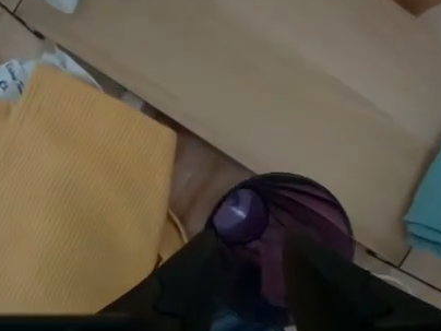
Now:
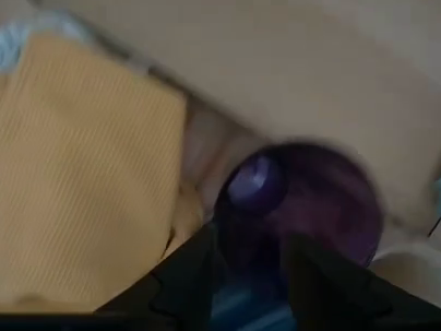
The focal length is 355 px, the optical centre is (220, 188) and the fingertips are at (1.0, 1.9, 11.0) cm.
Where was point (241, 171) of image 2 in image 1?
[226, 202]
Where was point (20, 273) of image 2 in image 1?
[6, 295]
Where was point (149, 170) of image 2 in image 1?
[139, 199]
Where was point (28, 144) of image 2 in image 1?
[25, 171]
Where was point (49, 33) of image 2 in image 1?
[53, 67]
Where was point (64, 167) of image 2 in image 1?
[59, 193]
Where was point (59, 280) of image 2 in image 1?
[45, 301]
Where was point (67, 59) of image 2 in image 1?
[68, 92]
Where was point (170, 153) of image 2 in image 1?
[160, 184]
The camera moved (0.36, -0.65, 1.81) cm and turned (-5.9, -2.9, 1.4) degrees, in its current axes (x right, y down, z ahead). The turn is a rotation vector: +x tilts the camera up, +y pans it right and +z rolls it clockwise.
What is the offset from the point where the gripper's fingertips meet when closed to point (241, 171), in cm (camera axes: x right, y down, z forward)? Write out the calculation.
Same point in image 1: (226, 202)
Lens distortion: small
Corrected for the turn = (226, 202) rotated by (5.9, 2.9, -1.4) degrees = (244, 165)
Shift in y = 165 − 171 = -6 px, too small to triangulate
Estimated depth ≈ 17.6 cm
Right of the camera = (x − centre x) × depth ÷ focal length = (241 − 220) × 17.6 ÷ 355 = 1.0 cm
Down from the camera = (y − centre y) × depth ÷ focal length = (171 − 188) × 17.6 ÷ 355 = -0.8 cm
From the fingertips = (right, down, depth) − fingertips = (1.0, -0.8, 17.6) − (1.0, 1.9, 11.0) = (0.0, -2.7, 6.6) cm
Would the fingertips close on that exact spot? no
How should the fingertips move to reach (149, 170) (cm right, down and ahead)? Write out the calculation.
Same point in image 1: (139, 199)
Lens distortion: small
Corrected for the turn = (139, 199) rotated by (5.9, 2.9, -1.4) degrees = (157, 164)
Shift in x = 157 − 149 = 8 px, too small to triangulate
Estimated depth ≈ 27.7 cm
Right of the camera = (x − centre x) × depth ÷ focal length = (149 − 220) × 27.7 ÷ 355 = -5.5 cm
Down from the camera = (y − centre y) × depth ÷ focal length = (170 − 188) × 27.7 ÷ 355 = -1.4 cm
From the fingertips = (right, down, depth) − fingertips = (-5.5, -1.4, 27.7) − (1.0, 1.9, 11.0) = (-6.5, -3.3, 16.7) cm
Would the fingertips close on that exact spot? no
